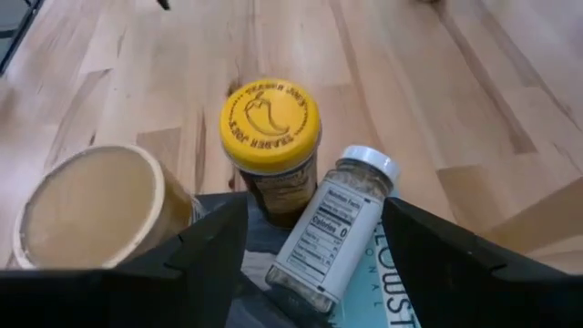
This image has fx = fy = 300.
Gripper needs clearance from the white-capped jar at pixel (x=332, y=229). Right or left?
Left.

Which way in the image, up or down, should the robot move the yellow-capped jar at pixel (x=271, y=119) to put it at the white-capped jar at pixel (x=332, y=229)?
Down.

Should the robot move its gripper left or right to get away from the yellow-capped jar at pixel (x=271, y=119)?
Right.

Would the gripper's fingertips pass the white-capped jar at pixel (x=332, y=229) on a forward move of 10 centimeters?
Yes.

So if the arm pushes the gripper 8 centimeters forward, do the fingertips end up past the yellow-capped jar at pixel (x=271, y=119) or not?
Yes.

